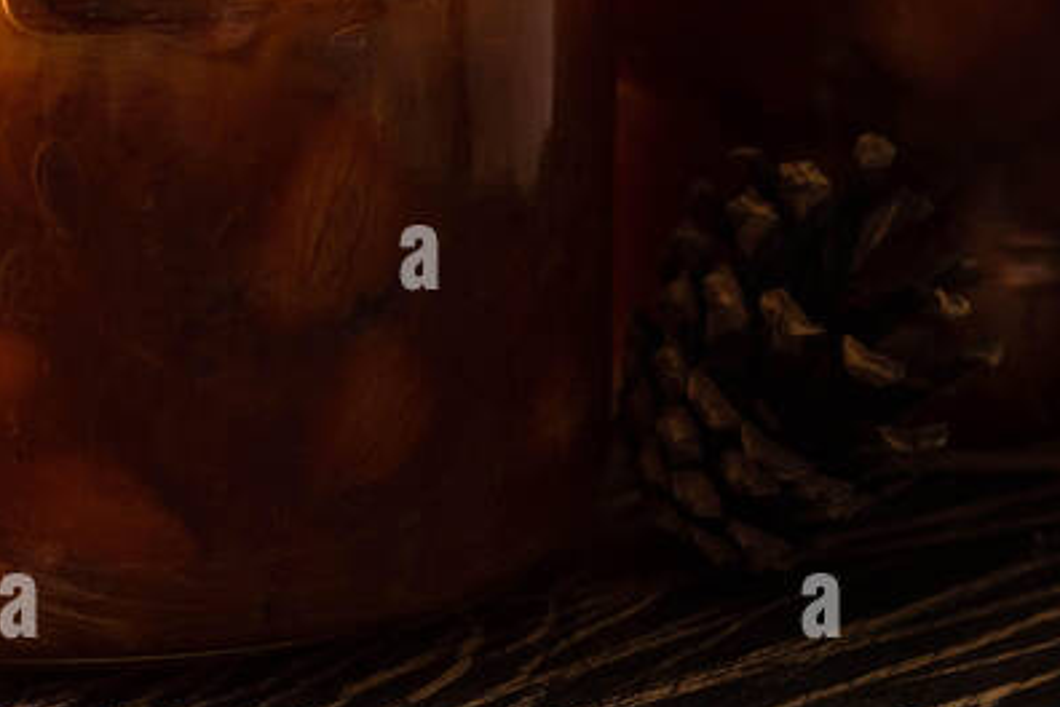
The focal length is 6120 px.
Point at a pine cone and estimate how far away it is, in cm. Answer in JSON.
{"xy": [796, 354], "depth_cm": 47.0}
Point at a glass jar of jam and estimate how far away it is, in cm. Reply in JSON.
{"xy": [38, 103], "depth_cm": 44.0}
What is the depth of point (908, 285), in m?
0.47
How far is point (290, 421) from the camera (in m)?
0.45
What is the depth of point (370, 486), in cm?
45.1
